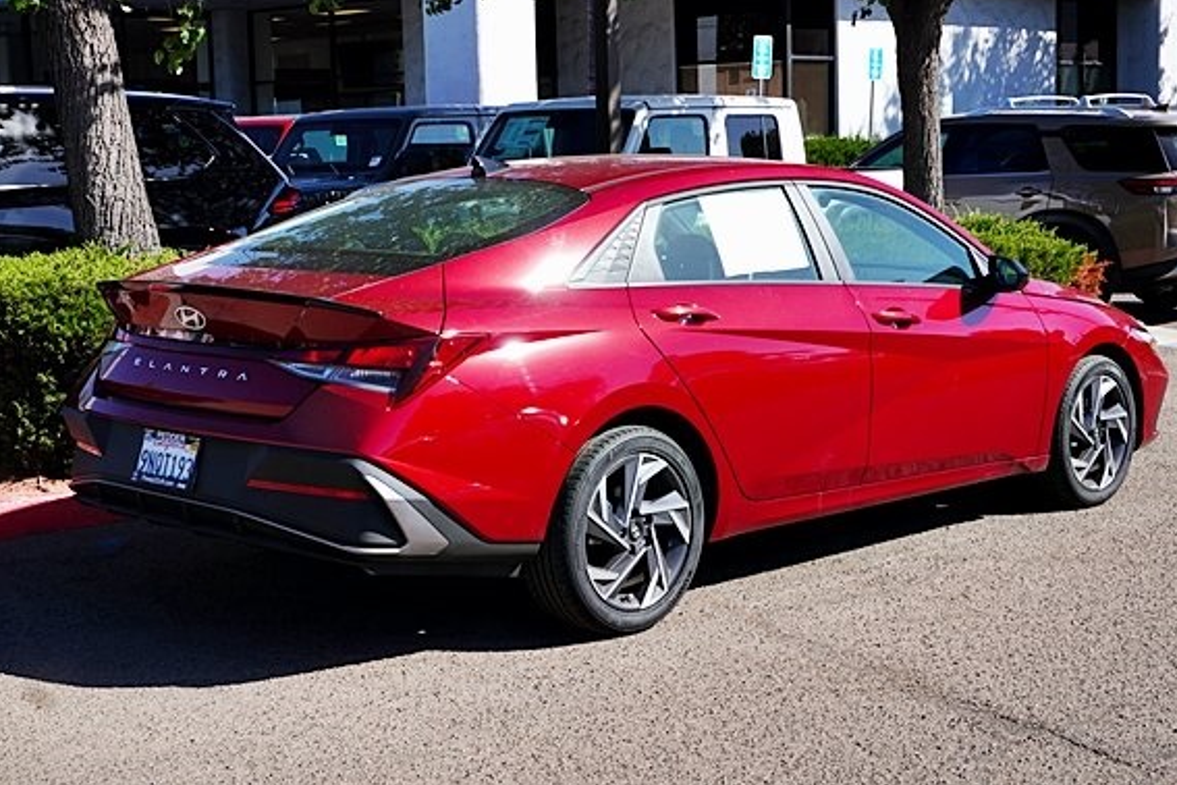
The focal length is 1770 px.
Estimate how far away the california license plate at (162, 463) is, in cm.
512.7
